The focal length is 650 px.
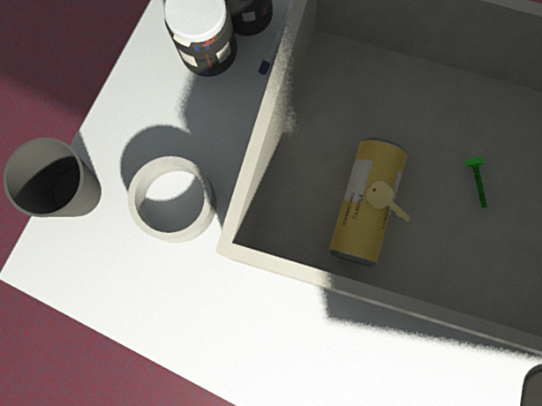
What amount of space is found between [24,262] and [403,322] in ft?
1.430

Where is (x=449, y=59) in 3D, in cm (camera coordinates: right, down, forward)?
(20.3, -16.3, 73.6)

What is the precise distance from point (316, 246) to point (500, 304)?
0.213 m

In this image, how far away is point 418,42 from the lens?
717mm

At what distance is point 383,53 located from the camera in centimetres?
76.0

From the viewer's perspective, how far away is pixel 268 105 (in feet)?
1.916

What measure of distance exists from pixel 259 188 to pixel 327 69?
0.594 feet

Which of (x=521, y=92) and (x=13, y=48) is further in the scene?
(x=13, y=48)

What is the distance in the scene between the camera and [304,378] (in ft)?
2.351

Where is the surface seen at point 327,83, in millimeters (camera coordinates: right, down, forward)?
(66, -139, 757)

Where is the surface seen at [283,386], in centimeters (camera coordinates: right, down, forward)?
(1.4, 20.2, 71.6)

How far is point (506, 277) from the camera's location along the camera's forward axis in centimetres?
72.1

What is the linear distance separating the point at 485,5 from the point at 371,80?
18.2 centimetres

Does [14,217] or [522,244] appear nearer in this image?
[522,244]

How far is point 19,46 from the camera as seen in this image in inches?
63.46

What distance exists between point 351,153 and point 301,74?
0.361 ft

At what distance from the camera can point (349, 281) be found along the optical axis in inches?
22.08

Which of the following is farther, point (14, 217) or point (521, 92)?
point (14, 217)

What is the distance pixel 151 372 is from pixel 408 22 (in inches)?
42.76

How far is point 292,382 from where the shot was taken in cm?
71.6

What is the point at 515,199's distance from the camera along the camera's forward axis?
73.2 cm
